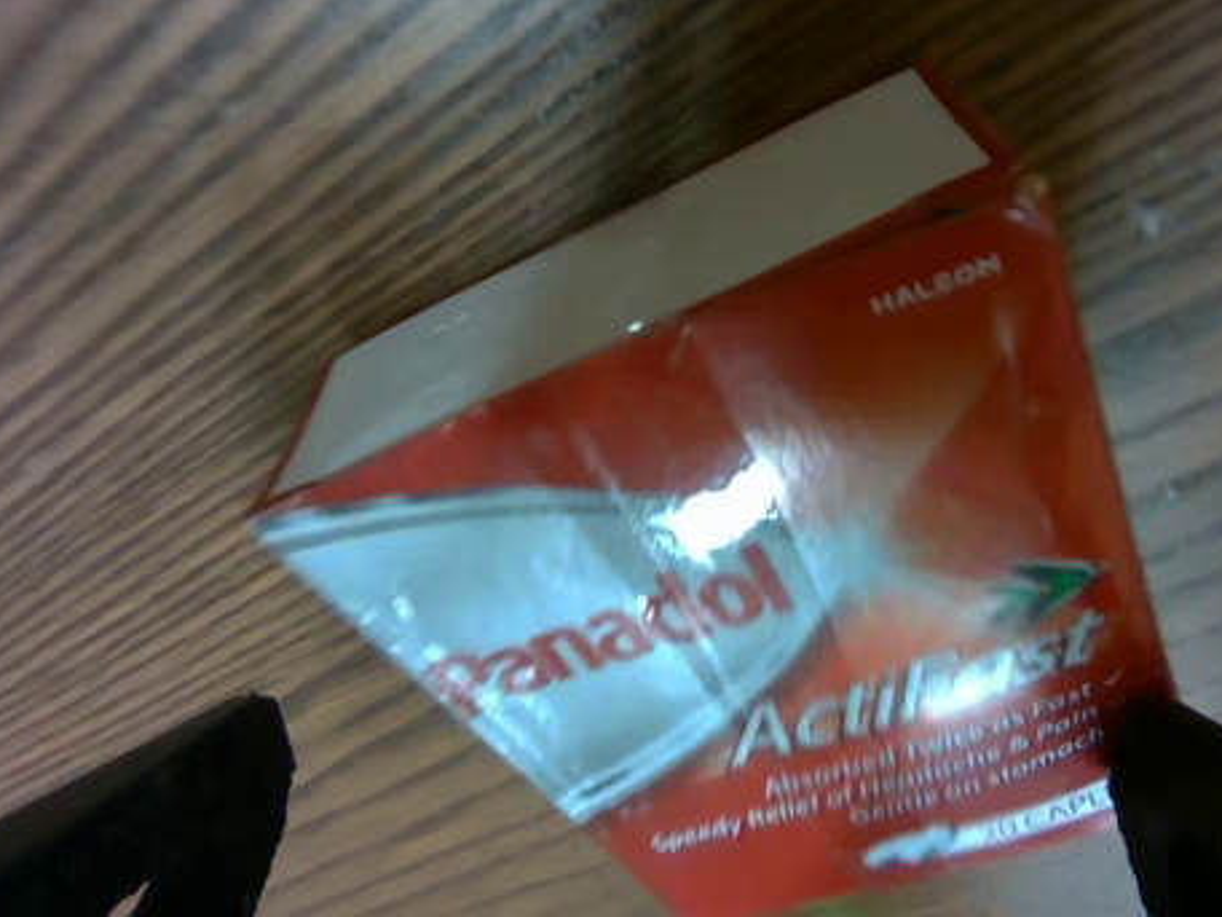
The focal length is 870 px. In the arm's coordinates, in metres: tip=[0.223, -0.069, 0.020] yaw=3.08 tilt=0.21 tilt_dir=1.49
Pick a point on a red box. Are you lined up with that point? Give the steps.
Red box: at (724, 569)
Spot straight below the gripper: (687, 750)
Error right in the image ≈ 0.003 m
Error up in the image ≈ 0.027 m
Image right, in the arm's axes = (cos(yaw), sin(yaw)) = (cos(3.08), sin(3.08)) = (-0.998, 0.062)
Image up, in the arm's axes = (-sin(yaw), cos(yaw)) = (-0.062, -0.998)
Move = error right · image right + error up · image up = 0.003 · (-0.998, 0.062) + 0.027 · (-0.062, -0.998) = (-0.005, -0.027) m
New position = tip + move = (0.223, -0.069) + (-0.005, -0.027) = (0.218, -0.096) m
Length of the move = √((-0.005)² + (-0.027)²) = 0.027 m
Lined up (within 0.02 m)? 0.027 ≥ 0.02, so no
